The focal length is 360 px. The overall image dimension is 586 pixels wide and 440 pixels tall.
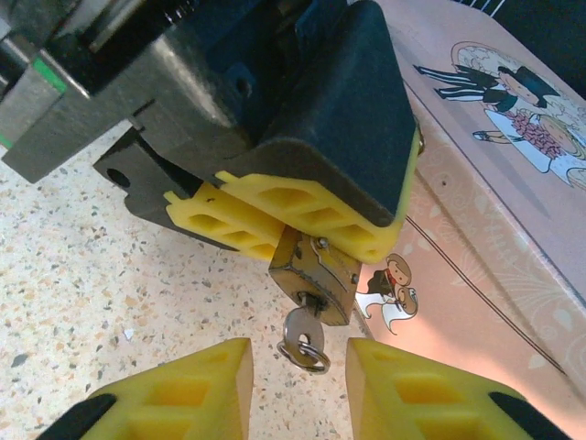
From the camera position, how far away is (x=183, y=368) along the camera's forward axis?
74 mm

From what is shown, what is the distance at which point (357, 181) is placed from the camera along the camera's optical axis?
67mm

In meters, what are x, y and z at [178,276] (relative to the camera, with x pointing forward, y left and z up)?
(0.164, 0.053, -0.024)

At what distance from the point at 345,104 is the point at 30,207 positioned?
0.160 meters

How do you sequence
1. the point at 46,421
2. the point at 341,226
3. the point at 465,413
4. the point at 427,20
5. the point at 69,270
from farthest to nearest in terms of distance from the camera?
the point at 427,20, the point at 69,270, the point at 46,421, the point at 341,226, the point at 465,413

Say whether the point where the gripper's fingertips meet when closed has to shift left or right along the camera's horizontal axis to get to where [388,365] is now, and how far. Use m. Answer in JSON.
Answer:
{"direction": "right", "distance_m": 0.018}

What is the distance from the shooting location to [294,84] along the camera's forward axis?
64 mm

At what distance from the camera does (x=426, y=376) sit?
2.81 inches

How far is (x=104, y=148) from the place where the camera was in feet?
0.625

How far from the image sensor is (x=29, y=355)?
0.129 m

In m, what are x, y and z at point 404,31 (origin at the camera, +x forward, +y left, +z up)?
(0.179, -0.055, 0.097)

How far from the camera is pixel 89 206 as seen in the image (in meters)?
0.169

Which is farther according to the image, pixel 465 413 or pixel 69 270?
pixel 69 270

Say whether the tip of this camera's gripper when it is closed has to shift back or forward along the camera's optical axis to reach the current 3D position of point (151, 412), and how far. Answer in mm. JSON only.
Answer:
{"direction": "back", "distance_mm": 33}

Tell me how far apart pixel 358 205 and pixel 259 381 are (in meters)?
0.107

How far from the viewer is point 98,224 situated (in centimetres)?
16.6

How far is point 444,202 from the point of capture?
0.120 metres

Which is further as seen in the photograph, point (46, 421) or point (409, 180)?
point (46, 421)

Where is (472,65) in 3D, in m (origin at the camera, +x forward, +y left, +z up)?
(0.184, -0.092, 0.082)

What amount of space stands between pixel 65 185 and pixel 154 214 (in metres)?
0.111

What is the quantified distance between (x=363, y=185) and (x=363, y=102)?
0.055ft

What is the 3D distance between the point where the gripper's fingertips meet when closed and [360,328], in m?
0.093

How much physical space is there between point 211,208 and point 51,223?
118 mm

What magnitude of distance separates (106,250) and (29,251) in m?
0.029

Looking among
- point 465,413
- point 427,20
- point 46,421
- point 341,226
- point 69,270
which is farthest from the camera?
point 427,20

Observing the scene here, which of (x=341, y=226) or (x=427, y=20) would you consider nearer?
(x=341, y=226)

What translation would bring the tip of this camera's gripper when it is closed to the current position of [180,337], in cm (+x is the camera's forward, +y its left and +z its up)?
(5.6, 4.9, -1.3)
